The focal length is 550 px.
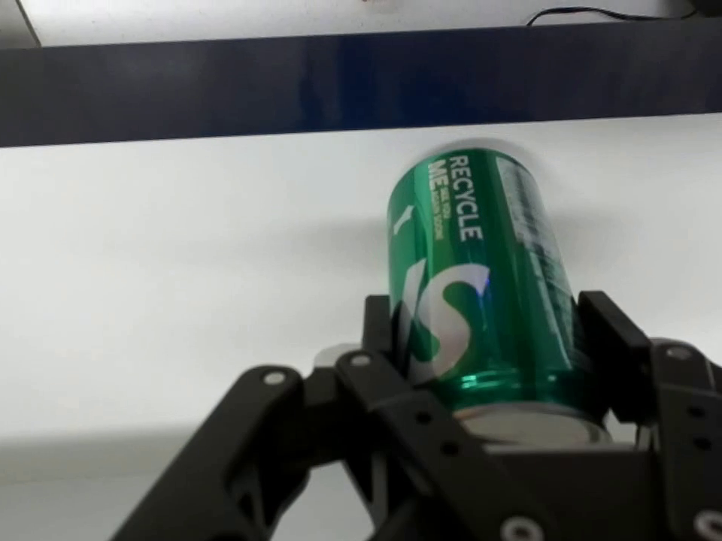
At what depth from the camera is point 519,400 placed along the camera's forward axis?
12.4cm

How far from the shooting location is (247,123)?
0.680 feet

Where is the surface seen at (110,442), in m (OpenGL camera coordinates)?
(-0.173, -0.119, -0.391)

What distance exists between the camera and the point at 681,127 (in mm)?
195

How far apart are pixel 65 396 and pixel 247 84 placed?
229 mm

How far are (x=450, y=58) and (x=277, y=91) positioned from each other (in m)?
0.074

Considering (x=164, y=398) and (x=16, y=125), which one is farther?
(x=164, y=398)

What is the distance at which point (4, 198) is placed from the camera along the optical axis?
8.68 inches

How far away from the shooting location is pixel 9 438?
0.379 meters

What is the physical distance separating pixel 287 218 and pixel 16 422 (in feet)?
0.854

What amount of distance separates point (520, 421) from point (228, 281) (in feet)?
0.552

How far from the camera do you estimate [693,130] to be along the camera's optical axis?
195mm

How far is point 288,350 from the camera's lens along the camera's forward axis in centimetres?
29.9

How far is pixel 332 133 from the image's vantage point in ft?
0.663

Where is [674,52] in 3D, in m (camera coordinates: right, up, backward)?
(0.132, 0.091, -0.224)

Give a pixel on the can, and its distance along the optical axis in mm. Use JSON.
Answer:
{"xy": [462, 225], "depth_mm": 159}

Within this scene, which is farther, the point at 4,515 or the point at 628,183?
the point at 4,515

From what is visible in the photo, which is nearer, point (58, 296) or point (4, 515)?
point (58, 296)
